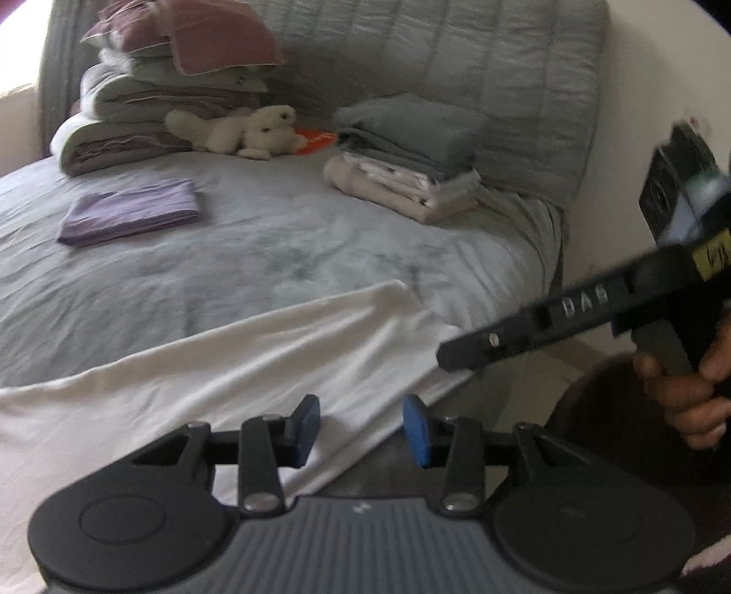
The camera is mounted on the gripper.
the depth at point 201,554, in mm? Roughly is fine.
43 millimeters.
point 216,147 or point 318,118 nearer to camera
Point 216,147.
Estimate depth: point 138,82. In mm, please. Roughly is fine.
526 millimeters.
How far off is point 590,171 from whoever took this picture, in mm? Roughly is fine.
640 millimeters.
